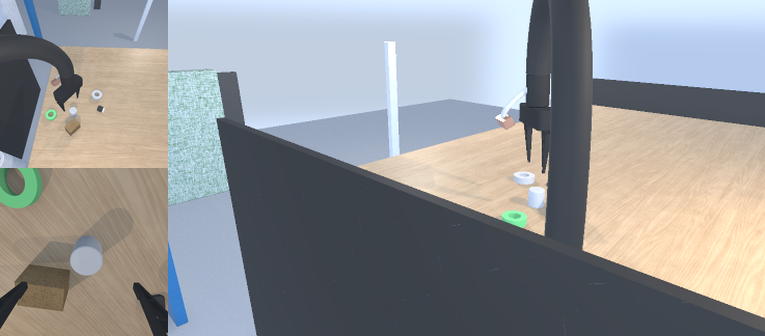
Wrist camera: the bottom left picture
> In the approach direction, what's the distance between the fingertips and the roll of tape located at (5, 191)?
91 millimeters
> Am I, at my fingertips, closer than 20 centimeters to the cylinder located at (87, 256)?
yes
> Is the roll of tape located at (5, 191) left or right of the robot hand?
left
